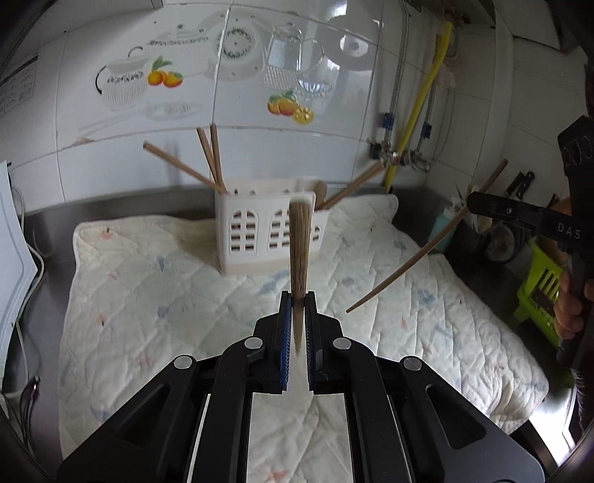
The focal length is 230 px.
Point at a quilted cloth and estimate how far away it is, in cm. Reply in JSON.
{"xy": [151, 297], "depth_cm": 28.8}
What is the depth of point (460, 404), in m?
0.041
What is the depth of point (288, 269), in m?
0.406
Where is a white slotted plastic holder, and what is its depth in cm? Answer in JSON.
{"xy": [252, 215], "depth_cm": 32.7}
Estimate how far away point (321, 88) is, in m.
0.388
